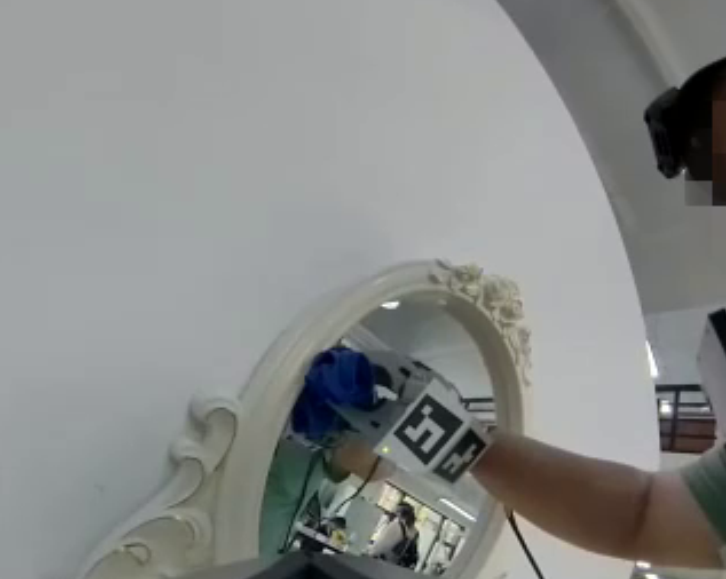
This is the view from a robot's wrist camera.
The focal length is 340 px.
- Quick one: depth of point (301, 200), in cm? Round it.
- ~49 cm
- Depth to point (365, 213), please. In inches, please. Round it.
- ~22 in
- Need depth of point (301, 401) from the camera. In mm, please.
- ~389 mm
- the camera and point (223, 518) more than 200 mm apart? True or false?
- True
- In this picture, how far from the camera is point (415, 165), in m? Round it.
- ~0.65 m
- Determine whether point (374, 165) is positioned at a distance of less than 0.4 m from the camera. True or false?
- False
